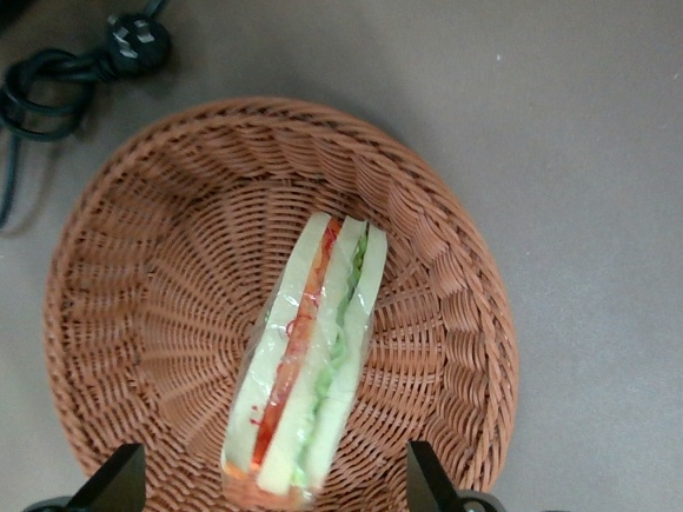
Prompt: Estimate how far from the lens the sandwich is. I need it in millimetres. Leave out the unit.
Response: 199

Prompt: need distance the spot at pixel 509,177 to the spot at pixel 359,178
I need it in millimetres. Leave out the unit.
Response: 88

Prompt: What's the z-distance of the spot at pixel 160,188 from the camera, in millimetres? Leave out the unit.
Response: 288

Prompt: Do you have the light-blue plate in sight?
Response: No

